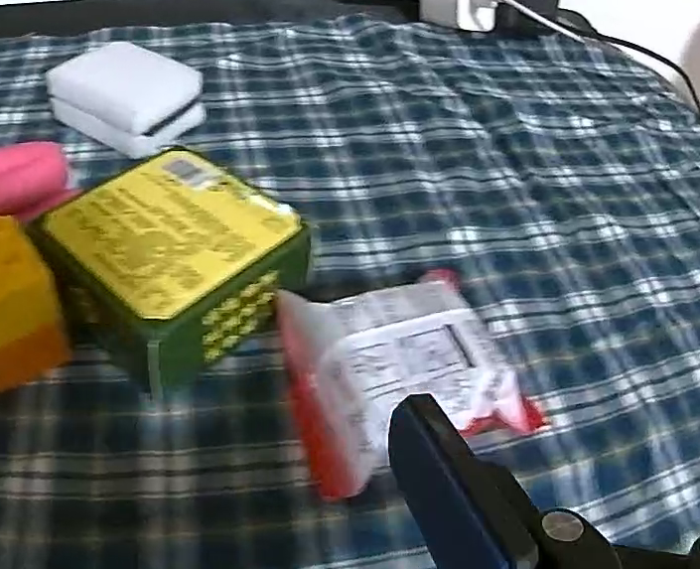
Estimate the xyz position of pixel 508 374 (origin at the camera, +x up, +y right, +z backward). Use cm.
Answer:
(-2.5, 4.5, -16.4)

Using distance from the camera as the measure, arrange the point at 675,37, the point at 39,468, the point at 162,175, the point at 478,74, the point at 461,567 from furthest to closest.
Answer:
the point at 675,37, the point at 478,74, the point at 162,175, the point at 39,468, the point at 461,567

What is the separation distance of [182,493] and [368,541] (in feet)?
0.164

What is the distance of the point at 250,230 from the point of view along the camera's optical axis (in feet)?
0.581

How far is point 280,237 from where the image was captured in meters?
0.178

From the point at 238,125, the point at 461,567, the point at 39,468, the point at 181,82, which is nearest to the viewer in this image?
the point at 461,567

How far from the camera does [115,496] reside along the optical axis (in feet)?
0.472

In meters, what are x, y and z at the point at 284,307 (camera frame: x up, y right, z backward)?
(-0.007, -0.019, -0.178)

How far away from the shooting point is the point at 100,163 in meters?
0.240

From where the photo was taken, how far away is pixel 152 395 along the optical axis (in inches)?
6.53

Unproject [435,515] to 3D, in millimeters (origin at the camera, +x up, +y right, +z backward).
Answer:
(-37, 15, -93)

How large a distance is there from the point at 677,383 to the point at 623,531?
0.065 m

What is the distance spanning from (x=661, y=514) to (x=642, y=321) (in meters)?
0.079

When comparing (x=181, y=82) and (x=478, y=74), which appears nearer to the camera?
(x=181, y=82)

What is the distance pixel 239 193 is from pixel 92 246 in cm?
5.0

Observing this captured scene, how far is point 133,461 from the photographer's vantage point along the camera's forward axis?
0.152 meters

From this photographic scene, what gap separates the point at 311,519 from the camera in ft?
0.492

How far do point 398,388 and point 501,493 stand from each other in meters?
0.066

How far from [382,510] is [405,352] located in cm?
4.2

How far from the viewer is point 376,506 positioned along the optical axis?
15.5cm

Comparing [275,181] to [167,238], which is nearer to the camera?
[167,238]

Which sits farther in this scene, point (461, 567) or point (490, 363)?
point (490, 363)

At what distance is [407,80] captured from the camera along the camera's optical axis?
326mm
